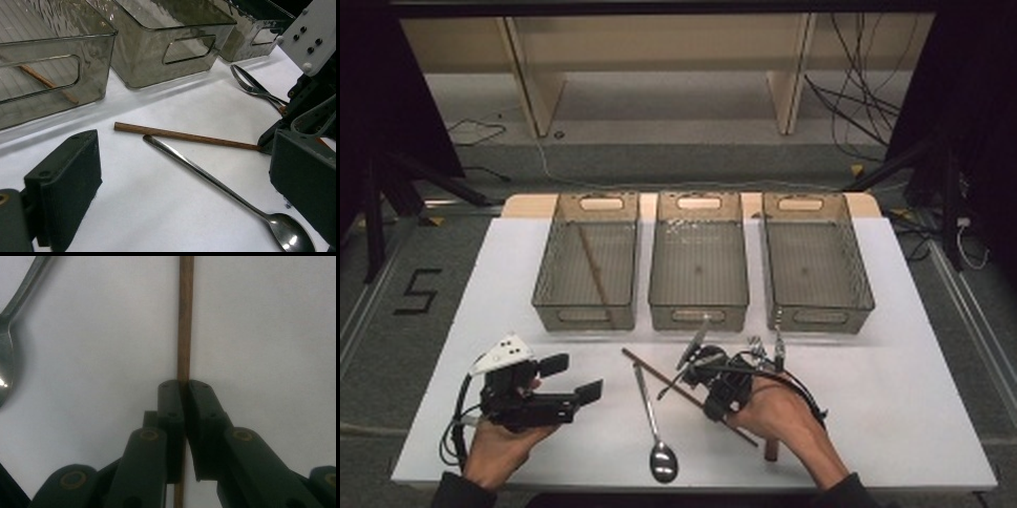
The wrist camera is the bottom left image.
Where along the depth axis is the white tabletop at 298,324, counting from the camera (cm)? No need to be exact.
10 centimetres
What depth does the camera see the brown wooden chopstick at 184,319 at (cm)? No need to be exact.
10 centimetres
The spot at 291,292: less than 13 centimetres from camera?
yep
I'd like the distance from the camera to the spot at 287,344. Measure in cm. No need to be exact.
10 centimetres
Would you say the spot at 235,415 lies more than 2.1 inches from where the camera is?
yep
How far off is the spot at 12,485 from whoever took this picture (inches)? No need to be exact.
5 inches
